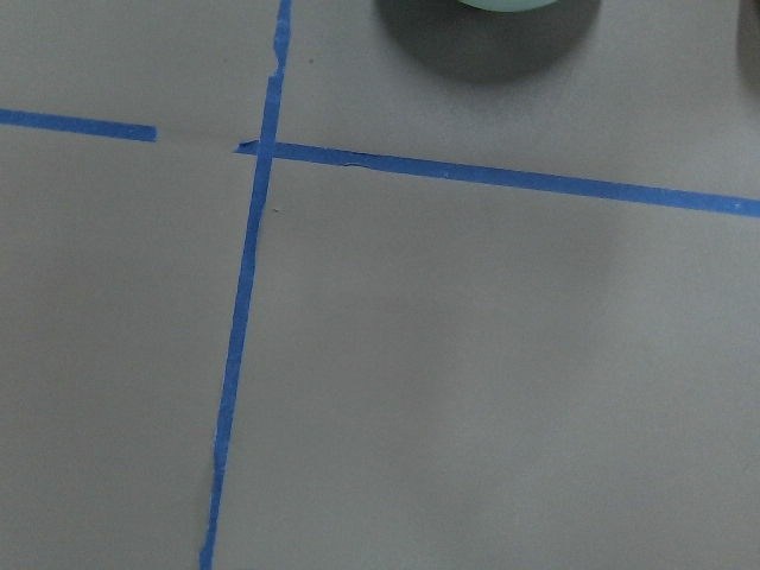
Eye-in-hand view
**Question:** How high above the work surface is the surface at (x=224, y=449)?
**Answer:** 0.000 metres.

